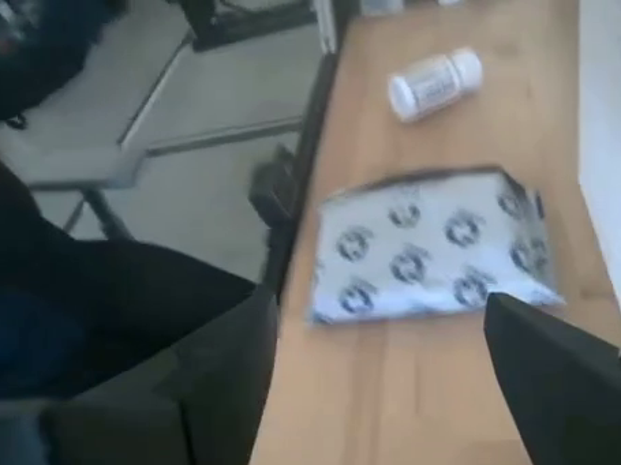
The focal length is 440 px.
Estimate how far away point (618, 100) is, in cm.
24.0
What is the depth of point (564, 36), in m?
0.505
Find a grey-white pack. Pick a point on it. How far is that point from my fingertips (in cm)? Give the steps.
Where the fingertips would meet: at (384, 318), depth ≈ 10.9 cm
Grey-white pack: at (434, 246), depth ≈ 32.6 cm
Ahead = object depth - fingertip depth = 32.6 - 10.9 = 21.7 cm
Right of the fingertips ≈ 5.8 cm
Down from the fingertips ≈ -1.7 cm
Straight-line distance = sqrt(ahead^2 + right^2 + down^2) = sqrt(21.7^2 + 5.8^2 + (-1.7)^2) = 22.5 cm
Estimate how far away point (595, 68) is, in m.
0.278
